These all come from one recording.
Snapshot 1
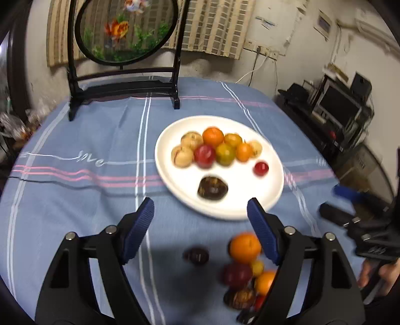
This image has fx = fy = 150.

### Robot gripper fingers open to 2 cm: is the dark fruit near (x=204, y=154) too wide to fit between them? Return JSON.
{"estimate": true}

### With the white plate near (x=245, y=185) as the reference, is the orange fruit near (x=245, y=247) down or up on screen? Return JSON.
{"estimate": "down"}

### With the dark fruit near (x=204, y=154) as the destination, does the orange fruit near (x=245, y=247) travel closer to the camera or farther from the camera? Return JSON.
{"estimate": "farther"}

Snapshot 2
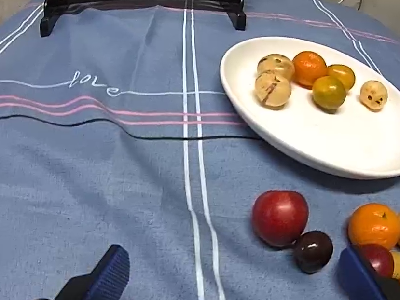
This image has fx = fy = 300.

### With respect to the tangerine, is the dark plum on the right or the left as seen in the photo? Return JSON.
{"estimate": "left"}

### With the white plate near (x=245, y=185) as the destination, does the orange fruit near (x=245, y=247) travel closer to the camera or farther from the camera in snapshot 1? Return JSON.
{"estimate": "farther"}

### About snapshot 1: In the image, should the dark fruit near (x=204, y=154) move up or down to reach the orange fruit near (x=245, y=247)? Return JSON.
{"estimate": "down"}

